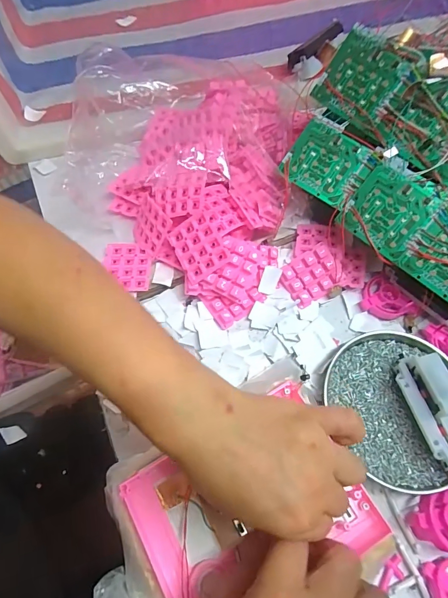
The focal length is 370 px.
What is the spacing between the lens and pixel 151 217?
1.281 feet

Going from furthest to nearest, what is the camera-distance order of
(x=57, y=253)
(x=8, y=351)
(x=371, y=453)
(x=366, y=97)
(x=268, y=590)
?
(x=8, y=351) > (x=366, y=97) > (x=371, y=453) > (x=57, y=253) > (x=268, y=590)

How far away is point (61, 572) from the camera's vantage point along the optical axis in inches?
13.49

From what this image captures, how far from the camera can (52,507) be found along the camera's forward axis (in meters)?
0.37

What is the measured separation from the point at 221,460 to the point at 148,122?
41.2cm

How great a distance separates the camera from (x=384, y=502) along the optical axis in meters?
0.32

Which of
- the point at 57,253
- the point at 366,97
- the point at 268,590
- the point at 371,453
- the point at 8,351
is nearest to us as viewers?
the point at 268,590

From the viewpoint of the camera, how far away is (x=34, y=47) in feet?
1.85

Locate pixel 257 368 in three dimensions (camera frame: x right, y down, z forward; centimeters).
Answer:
(3.3, 6.8, 36.0)

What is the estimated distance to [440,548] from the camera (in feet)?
0.96

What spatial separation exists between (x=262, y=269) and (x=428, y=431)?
0.21 meters

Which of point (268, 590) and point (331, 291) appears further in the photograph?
point (331, 291)

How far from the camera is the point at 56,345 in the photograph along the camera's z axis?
9.23 inches

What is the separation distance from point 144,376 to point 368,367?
235 millimetres

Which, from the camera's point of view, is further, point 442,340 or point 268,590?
point 442,340

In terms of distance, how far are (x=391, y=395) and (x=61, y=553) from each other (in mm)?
348

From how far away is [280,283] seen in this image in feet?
1.31

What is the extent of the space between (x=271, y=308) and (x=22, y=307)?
9.30 inches

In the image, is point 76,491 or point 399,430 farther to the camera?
point 76,491

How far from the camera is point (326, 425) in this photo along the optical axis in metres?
0.24

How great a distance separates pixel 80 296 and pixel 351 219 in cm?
26.7

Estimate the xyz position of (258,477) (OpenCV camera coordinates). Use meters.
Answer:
(0.020, 0.103, 0.213)

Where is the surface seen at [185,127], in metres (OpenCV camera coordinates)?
(-0.046, -0.203, 0.436)
